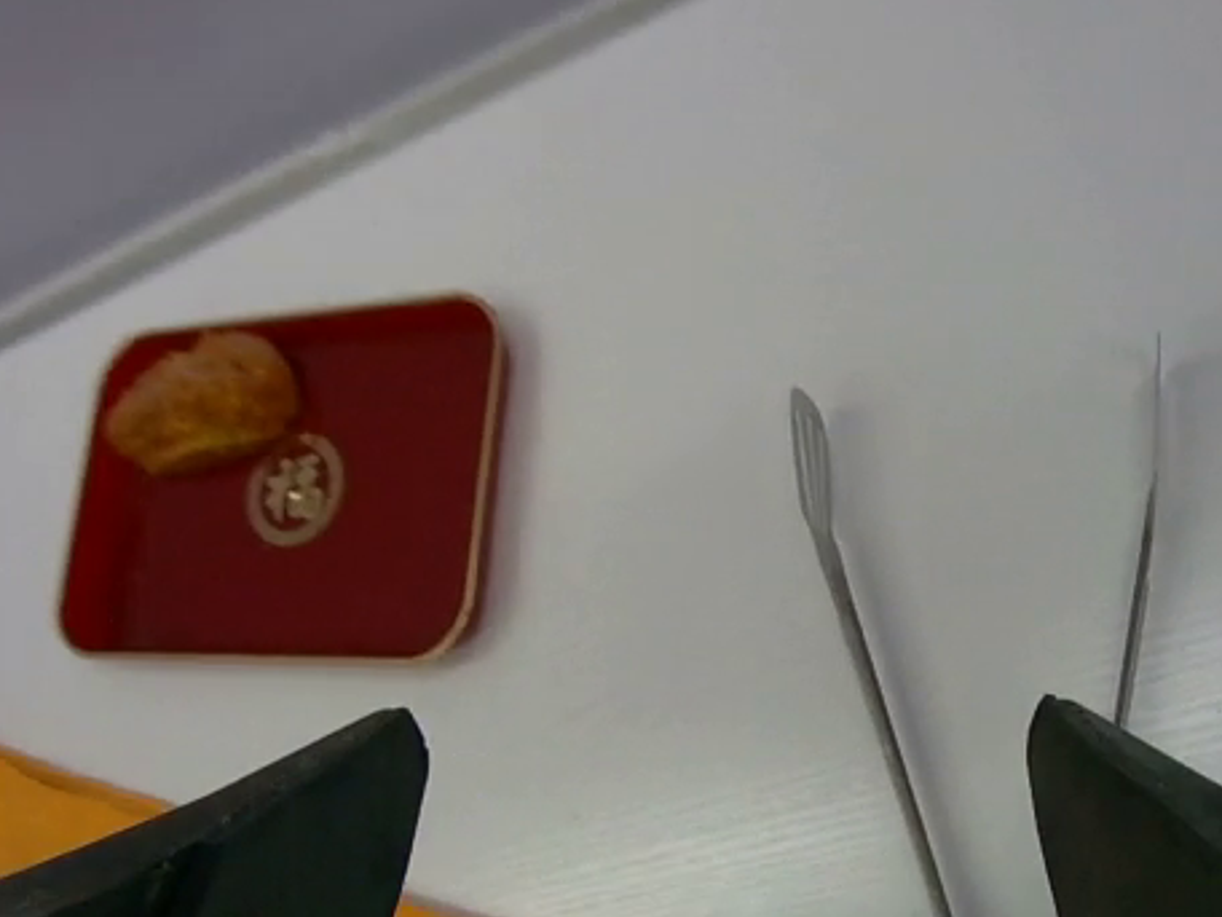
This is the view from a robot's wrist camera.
What distance separates the bread located at <210, 403> from the red tray located at <341, 542>?
A. 43 centimeters B. 20 centimeters C. 9 centimeters
-> C
How long is the bread at its longest point?
A. 9 centimeters B. 19 centimeters
-> A
What's the depth of the bread in this frame?
A. 49 centimeters B. 29 centimeters
-> A
the depth at the red tray?
A. 88 centimeters B. 48 centimeters C. 162 centimeters
-> B
